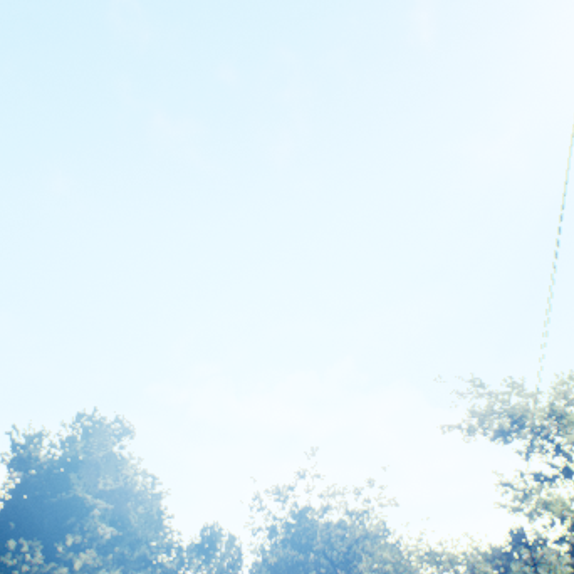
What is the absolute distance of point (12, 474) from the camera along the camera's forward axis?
6386 centimetres

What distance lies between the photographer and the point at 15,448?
70890 millimetres

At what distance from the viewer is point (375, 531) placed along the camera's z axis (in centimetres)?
5260

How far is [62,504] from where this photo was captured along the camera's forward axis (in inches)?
2279

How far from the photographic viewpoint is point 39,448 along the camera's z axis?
239 ft

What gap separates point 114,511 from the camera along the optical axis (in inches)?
2742

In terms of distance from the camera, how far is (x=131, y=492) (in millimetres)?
71606

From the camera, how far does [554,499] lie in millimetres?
51456

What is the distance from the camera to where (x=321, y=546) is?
50.3 meters
